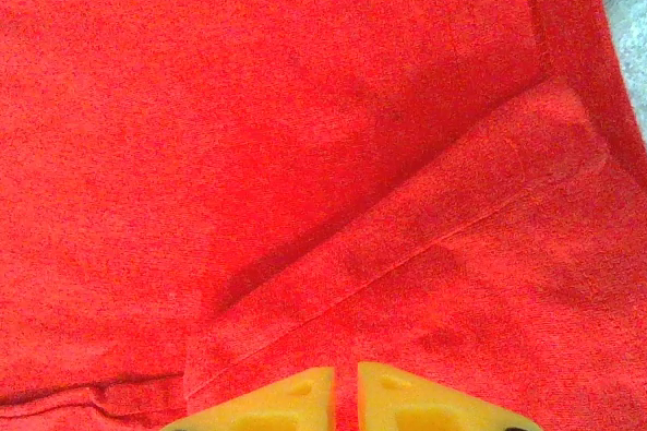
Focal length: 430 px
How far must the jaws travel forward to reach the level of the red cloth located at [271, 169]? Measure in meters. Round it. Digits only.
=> 0.06
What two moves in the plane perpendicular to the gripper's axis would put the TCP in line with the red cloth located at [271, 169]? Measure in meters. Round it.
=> left by 0.02; up by 0.03
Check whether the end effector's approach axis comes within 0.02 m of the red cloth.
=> Nope
